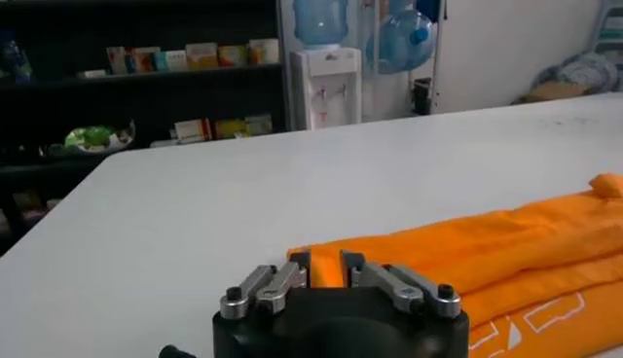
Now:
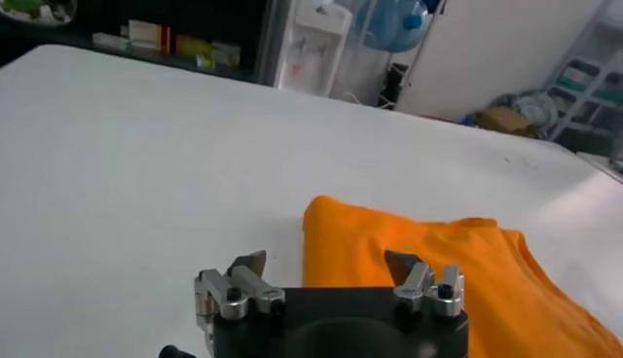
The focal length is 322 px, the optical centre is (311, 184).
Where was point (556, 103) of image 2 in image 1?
[609, 58]
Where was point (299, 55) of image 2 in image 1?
[322, 103]
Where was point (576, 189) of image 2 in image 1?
out of view
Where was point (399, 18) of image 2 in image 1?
[405, 37]
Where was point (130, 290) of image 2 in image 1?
[200, 322]
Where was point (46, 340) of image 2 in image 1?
out of view
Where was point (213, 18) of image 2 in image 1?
[241, 98]
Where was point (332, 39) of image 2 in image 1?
[348, 78]
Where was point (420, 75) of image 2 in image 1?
[444, 81]
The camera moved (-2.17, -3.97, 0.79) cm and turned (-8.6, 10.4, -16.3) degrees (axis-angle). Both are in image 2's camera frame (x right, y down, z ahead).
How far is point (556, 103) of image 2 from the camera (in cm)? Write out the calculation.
Match in image 1: (609, 58)
Lens distortion: small
Corrected for the turn = (609, 58) rotated by (8.6, -10.4, 16.3) degrees = (552, 97)
Parallax in y = 97 - 103 = -6 px, too small to triangulate
Estimated depth ~ 232.8 cm
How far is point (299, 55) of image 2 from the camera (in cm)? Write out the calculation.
Match in image 1: (322, 103)
Lens distortion: small
Corrected for the turn = (322, 103) rotated by (8.6, -10.4, 16.3) degrees = (294, 48)
Parallax in y = 48 - 55 = -7 px, too small to triangulate
Estimated depth ~ 149.5 cm
